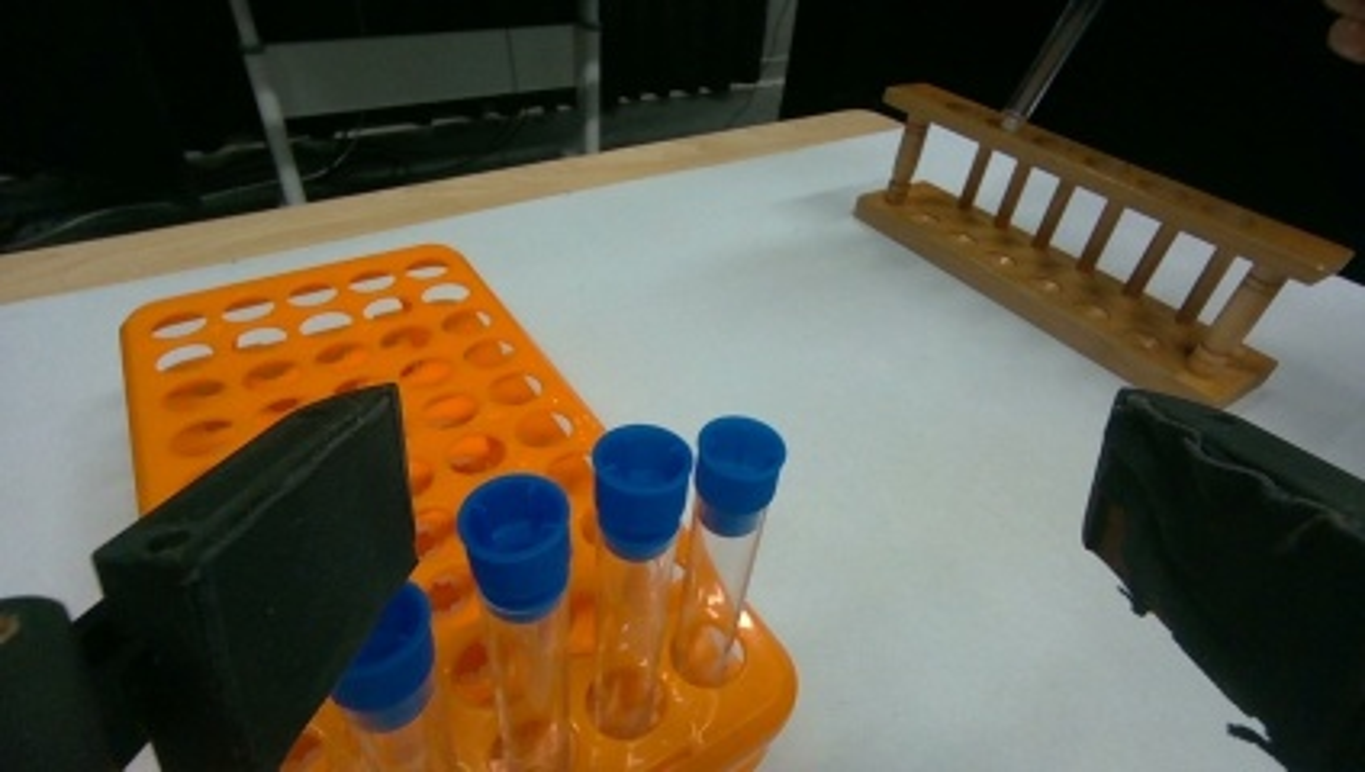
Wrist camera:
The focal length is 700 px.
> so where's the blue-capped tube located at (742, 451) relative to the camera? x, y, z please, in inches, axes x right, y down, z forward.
[0.4, 0.5, 5.2]
